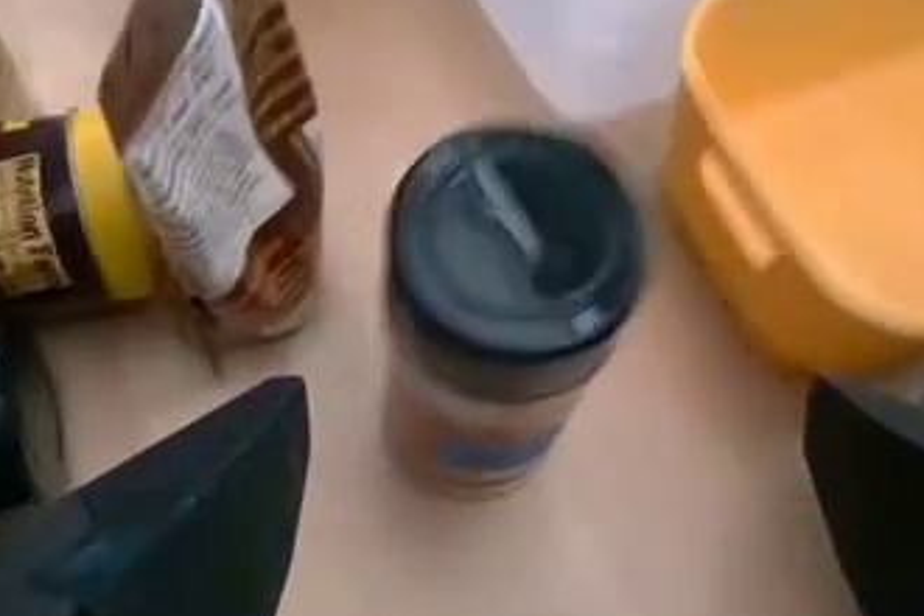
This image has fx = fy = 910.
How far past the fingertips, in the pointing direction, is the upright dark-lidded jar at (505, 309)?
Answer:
3.4 centimetres
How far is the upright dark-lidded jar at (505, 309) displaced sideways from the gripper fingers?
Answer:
0.6 centimetres left
